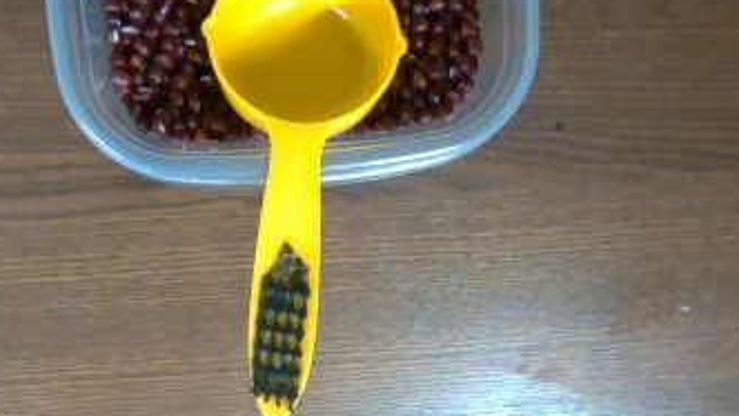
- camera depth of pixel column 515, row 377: 33.6 cm.
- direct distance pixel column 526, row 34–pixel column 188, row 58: 11.9 cm.
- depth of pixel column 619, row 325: 34.1 cm.
